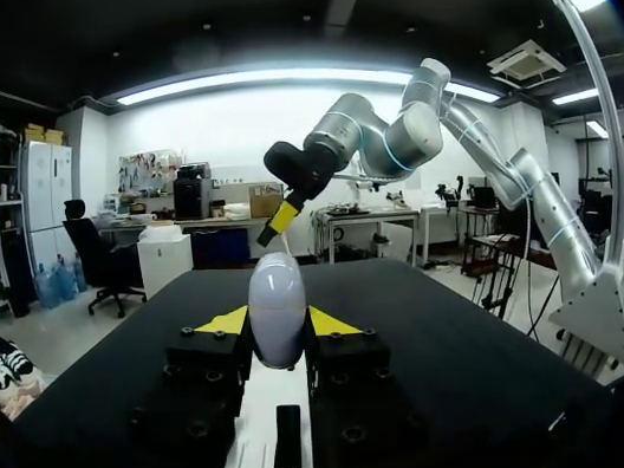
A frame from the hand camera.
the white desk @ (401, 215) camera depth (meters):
2.30
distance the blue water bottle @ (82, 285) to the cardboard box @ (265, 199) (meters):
2.50
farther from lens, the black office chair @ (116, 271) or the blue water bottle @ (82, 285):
blue water bottle
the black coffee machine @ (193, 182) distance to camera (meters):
2.70
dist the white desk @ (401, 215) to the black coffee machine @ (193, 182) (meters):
2.27
